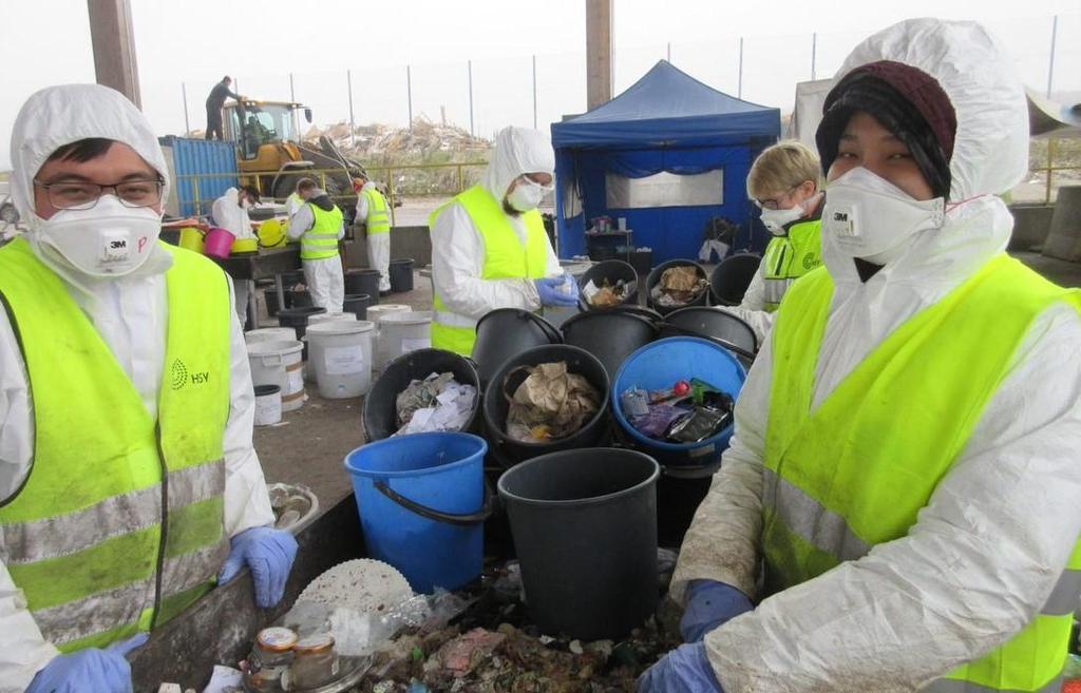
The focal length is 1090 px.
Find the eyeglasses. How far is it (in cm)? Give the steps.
Location: (95, 191)
Edges: (34, 184), (160, 192)
Apparent size = sqrt((160 - 34)**2 + (192 - 184)**2) = 126 px
True size ~ 16.3 cm
Depth = focal length * true size / apparent size = 1090 * 16.3 / 126 = 141.0 cm
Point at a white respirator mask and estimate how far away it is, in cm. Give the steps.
Location: (101, 236)
Edges: (38, 236), (156, 236)
Apparent size = 156 - 38 = 118 px
True size ~ 15.0 cm
Depth = focal length * true size / apparent size = 1090 * 15.0 / 118 = 138.6 cm
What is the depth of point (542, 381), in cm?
202.7
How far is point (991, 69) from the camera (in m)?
1.13
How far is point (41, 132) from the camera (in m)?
1.36
